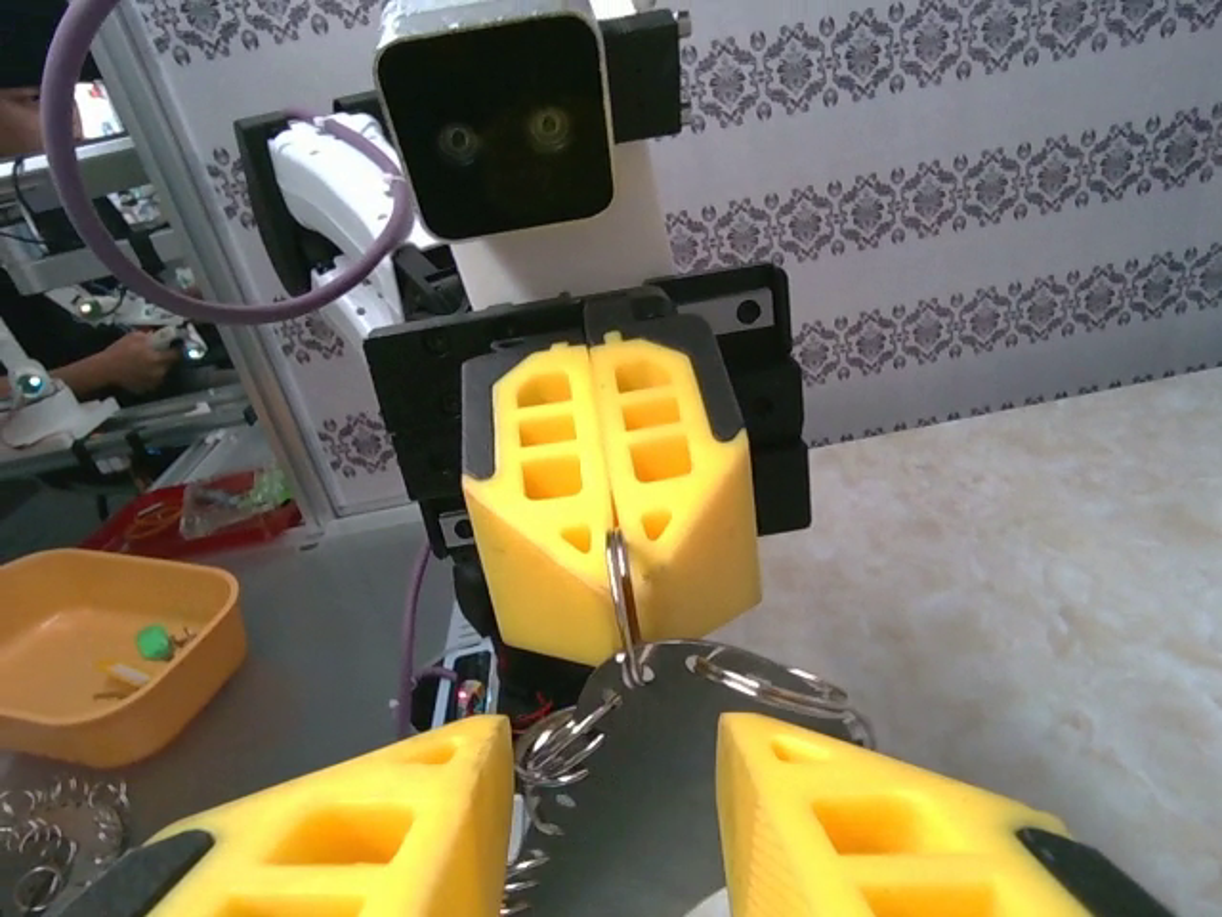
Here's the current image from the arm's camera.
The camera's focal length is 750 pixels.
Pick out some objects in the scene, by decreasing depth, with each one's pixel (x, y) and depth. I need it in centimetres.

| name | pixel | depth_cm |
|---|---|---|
| red plastic tray | [149, 526] | 85.9 |
| clear plastic bag | [214, 505] | 80.1 |
| orange plastic bin | [63, 614] | 67.1 |
| green bottle cap | [155, 642] | 62.9 |

